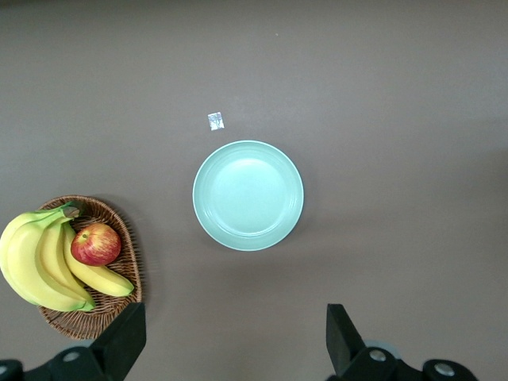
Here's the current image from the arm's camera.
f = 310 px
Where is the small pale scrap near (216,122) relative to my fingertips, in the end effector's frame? left by 0.064m, up by 0.157m and forward by 0.411m
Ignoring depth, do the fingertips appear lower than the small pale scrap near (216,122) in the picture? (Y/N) Y
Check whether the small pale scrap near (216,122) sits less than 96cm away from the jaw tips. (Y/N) Y
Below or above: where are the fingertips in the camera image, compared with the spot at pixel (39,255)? below
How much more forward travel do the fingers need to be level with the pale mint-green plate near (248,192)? approximately 0.406m
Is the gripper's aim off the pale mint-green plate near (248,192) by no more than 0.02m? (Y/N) N
